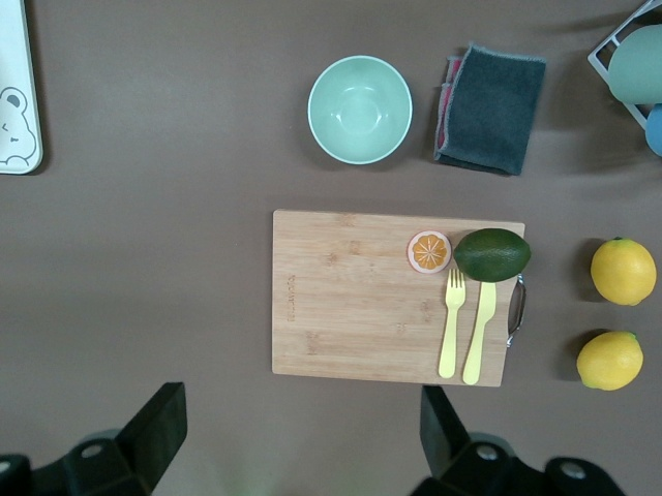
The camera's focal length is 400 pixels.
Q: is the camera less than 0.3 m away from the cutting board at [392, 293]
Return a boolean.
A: False
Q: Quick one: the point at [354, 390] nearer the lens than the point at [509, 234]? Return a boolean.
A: False
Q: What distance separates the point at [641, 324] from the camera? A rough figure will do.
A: 0.55 m
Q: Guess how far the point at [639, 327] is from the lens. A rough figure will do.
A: 0.55 m
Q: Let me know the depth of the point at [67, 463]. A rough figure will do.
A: 0.10 m
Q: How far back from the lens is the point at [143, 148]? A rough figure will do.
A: 0.53 m
